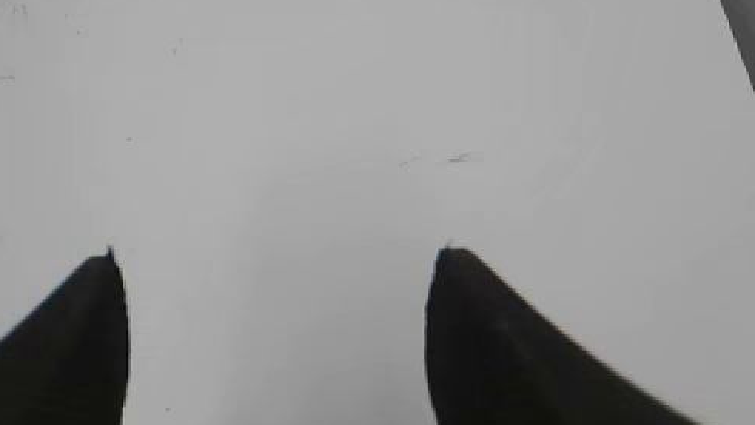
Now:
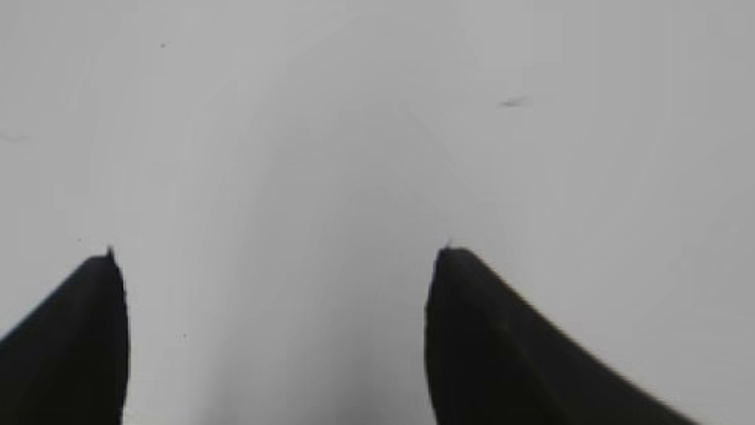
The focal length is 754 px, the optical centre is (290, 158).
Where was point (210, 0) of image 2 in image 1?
[173, 95]
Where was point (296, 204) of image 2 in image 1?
[274, 270]
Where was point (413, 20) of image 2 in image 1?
[363, 93]
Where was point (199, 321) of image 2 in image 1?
[190, 394]
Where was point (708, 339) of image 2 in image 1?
[685, 354]
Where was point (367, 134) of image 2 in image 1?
[334, 198]
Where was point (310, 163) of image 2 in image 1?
[283, 231]
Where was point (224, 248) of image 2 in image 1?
[208, 320]
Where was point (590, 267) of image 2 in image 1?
[562, 298]
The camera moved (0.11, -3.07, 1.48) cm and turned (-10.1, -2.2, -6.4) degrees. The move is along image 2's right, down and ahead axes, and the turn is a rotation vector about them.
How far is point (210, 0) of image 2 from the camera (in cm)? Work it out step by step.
Match in image 1: (173, 95)
Lens distortion: small
With the camera's turn undone = (173, 95) rotated by (10.1, 2.2, 6.4) degrees = (215, -53)
Parallax in y = -53 - 0 = -53 px
Pixels from centre = -53 - 158 = -211 px
Depth = (focal length * move down - pixels from centre * move ahead) / parallax = (754 * (-3.07) - (-211) * 1.48) / (-53) = (-2314.78 - (-312.28)) / (-53) = -2002.5 / (-53) = 37.8 cm
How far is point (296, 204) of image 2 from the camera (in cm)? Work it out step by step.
Match in image 1: (274, 270)
Lens distortion: small
With the camera's turn undone = (274, 270) rotated by (10.1, 2.2, 6.4) degrees = (298, 136)
Parallax in y = 136 - 204 = -68 px
Pixels from centre = 136 - 158 = -22 px
Depth = (focal length * move down - pixels from centre * move ahead) / parallax = (754 * (-3.07) - (-22) * 1.48) / (-68) = (-2314.78 - (-32.56)) / (-68) = -2282.22 / (-68) = 33.6 cm
